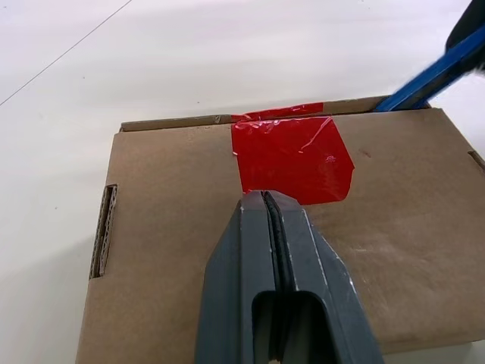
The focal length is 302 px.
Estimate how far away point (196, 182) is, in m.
0.111
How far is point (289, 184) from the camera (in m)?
0.107
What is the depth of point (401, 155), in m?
0.119
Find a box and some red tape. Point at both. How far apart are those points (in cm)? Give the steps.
Box: pixel (175, 220), depth ≈ 10.3 cm
Red tape: pixel (292, 158), depth ≈ 11.3 cm
Gap across the image ≈ 4.7 cm
Depth gap = 11.3 − 10.3 = 1.0 cm
Distance = √(gap across the image² + depth gap²) = √(4.7² + 1.0²) = 4.8 cm
